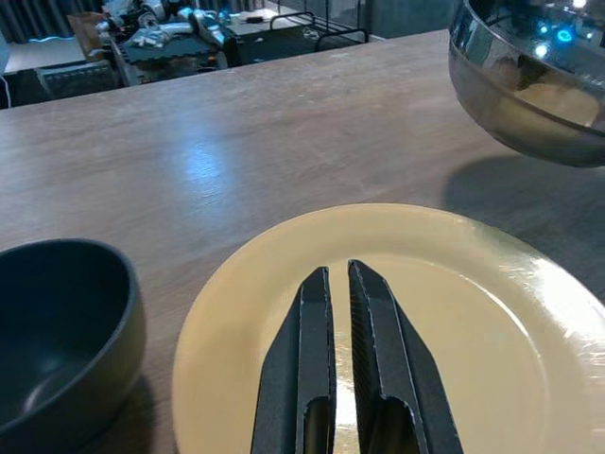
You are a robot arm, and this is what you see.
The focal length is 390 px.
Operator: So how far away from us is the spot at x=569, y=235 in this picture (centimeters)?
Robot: 25.9 centimeters
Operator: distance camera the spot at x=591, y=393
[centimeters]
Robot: 16.1 centimeters
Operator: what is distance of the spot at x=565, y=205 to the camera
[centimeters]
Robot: 28.5 centimeters
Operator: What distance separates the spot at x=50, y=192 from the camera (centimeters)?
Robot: 32.1 centimeters
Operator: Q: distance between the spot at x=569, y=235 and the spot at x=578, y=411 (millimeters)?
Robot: 140 millimeters
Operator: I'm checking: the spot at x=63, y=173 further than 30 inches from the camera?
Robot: no
